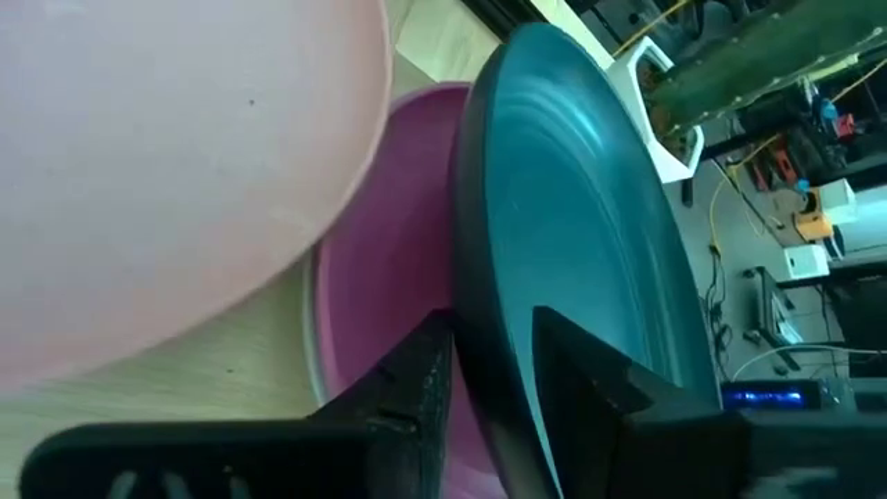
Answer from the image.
Measured from the fingertips, the pink plate @ 383,264 is five centimetres away.
To aim the arm at the cactus, jog it twenty-five centimetres to the right and nine centimetres up.
The camera's distance to the cactus comes out to thirty-four centimetres.
